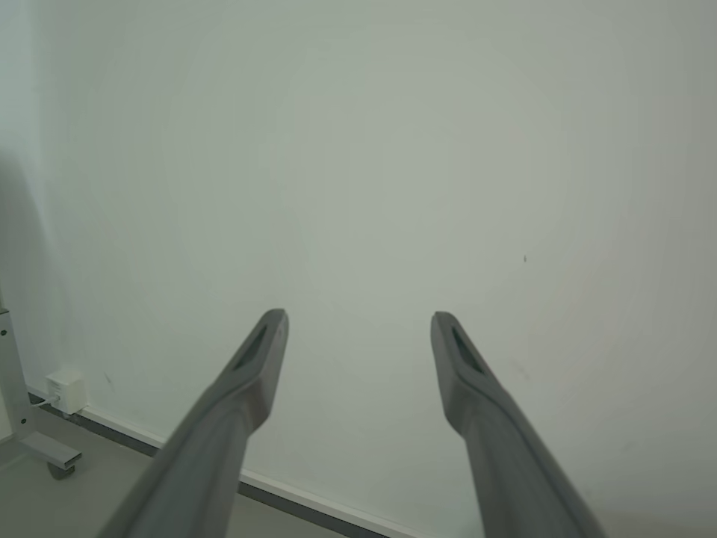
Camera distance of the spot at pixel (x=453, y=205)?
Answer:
20.4 in
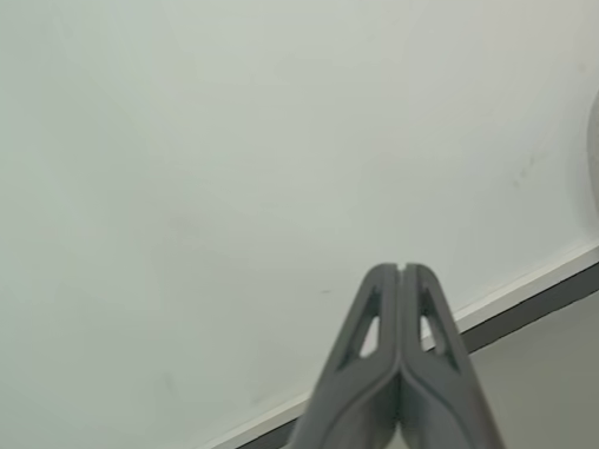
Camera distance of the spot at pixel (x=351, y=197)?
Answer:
26.4 in
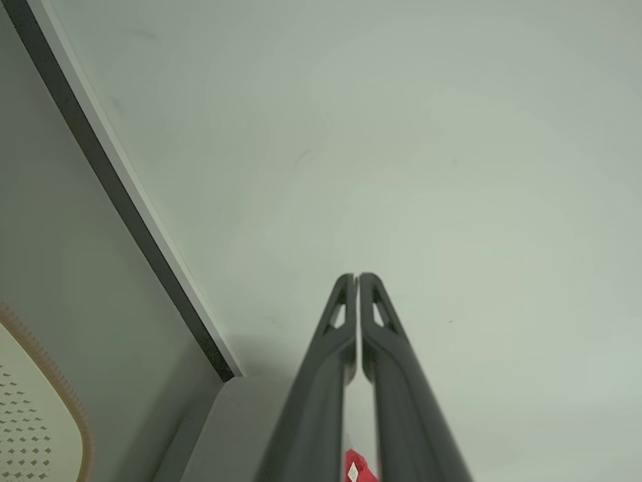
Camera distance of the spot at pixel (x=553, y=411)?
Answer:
32.5 in
